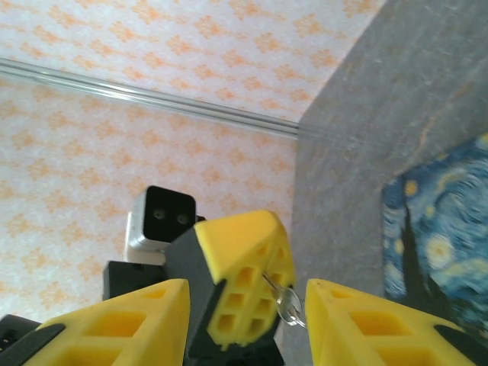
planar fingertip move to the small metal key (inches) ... 0.7 to the right, 1.8 down
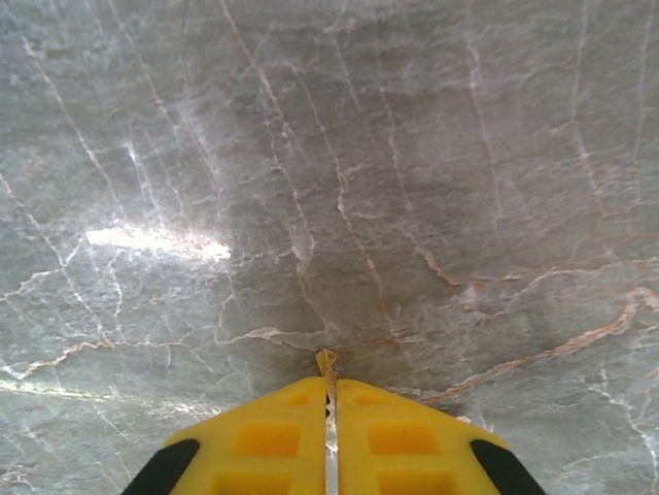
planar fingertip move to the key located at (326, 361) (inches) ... 0.1 to the left, 0.4 up
